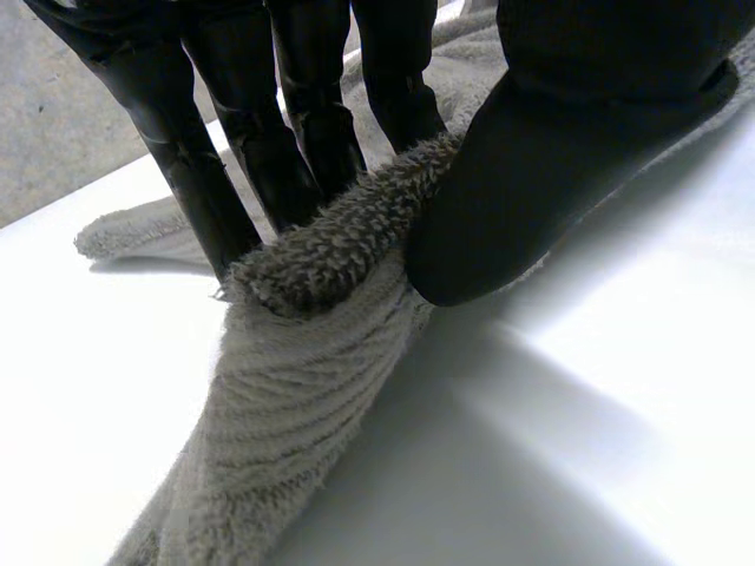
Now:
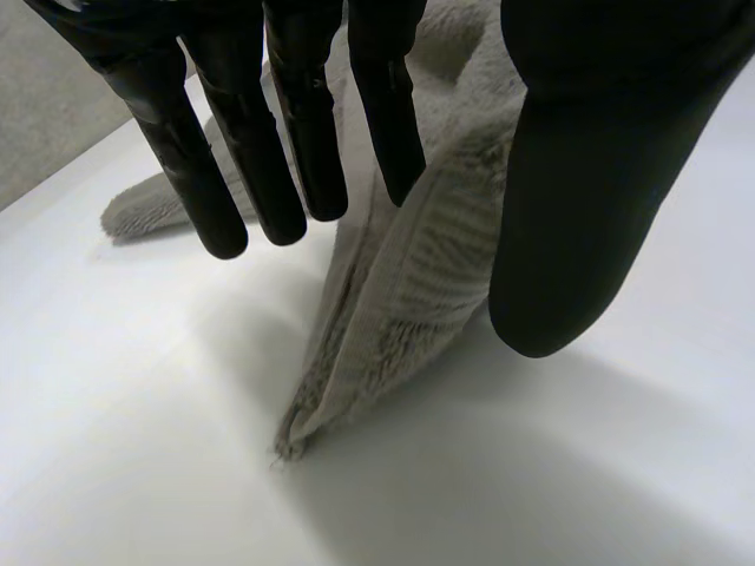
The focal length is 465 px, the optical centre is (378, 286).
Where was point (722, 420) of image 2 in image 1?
out of view
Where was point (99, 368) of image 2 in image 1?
[52, 398]
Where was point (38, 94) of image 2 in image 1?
[85, 110]
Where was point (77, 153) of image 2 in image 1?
[111, 169]
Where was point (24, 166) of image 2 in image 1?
[59, 175]
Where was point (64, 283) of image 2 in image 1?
[52, 299]
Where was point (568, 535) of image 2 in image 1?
out of view
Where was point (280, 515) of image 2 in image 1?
out of view
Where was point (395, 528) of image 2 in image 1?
out of view
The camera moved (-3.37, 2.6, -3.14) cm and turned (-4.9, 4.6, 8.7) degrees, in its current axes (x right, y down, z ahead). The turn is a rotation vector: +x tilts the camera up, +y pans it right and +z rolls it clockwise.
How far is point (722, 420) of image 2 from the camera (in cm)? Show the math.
Same point in image 1: out of view, so can't triangulate
Depth by eye ≈ 22.0 cm
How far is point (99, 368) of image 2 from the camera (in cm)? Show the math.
Same point in image 1: (52, 398)
Lens distortion: small
Without the rotation = (52, 398) rotated by (4.9, -4.6, -8.7) degrees = (20, 415)
Parallax in x = 20 - 99 = -79 px
Pixels from centre = 20 - 378 = -358 px
Depth = (focal length * move right - pixels from centre * move ahead) / parallax = (465 * (-3.37) - (-358) * (-3.14)) / (-79) = (-1567.05 - 1124.12) / (-79) = -2691.17 / (-79) = 34.1 cm
